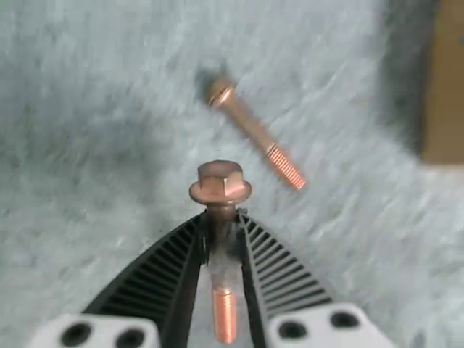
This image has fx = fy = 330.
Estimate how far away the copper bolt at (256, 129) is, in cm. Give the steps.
True size ≈ 7.0 cm
Opposite edges: (211, 84), (301, 174)
Apparent size = √((301 - 211)² + (174 - 84)²) = 127 px
Distance = focal length × true size / apparent size = 330 × 7.0 / 127 = 18.2 cm
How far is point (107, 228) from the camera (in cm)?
18.4
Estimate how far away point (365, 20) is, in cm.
19.0
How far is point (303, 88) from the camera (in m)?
0.189
